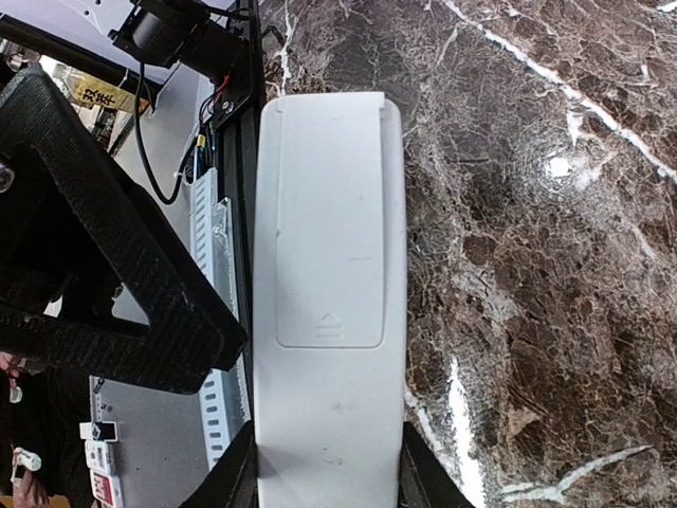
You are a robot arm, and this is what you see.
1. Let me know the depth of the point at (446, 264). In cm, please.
18.0cm
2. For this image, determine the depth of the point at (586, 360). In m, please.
0.125m
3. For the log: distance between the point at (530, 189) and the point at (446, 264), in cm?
5.7cm
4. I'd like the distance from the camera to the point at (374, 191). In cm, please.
8.2cm
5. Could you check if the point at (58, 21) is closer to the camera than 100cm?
yes
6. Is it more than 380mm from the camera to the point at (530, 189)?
no
